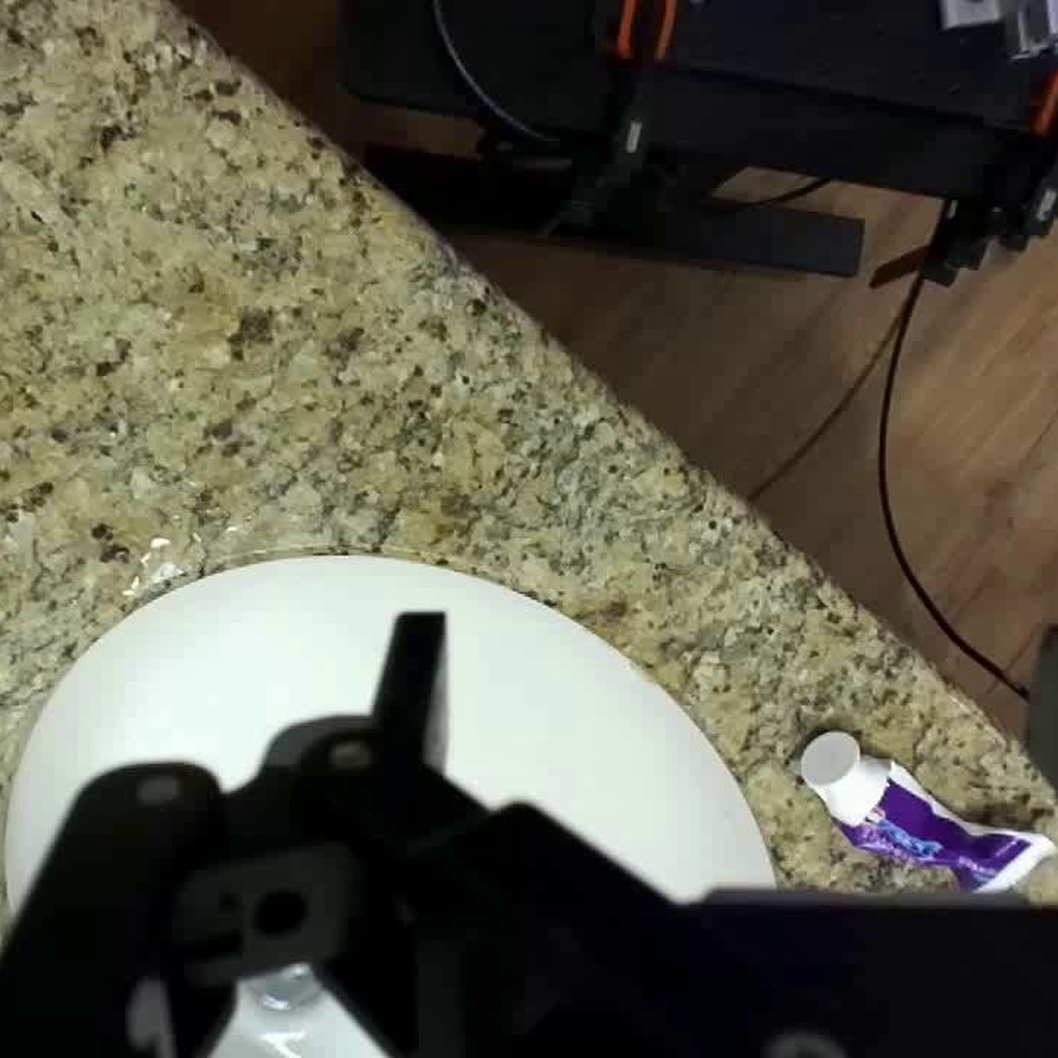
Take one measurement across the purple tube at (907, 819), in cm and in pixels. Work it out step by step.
Physical size ≈ 13.9 cm
Edges: (796, 762), (1022, 879)
Size in the image = √((1022 - 796)² + (879 - 762)²) = 254 px
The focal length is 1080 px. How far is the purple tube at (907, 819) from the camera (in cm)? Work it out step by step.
Distance from the camera = focal length · physical size / size in the image = 1080 · 13.9 / 254 = 59.1 cm
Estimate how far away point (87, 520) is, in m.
0.502
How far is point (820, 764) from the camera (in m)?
0.547
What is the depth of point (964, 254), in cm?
70.3
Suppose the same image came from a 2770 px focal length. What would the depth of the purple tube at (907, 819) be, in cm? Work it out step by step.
Distance from the camera = focal length · physical size / size in the image = 2770 · 13.9 / 254 = 151.6 cm
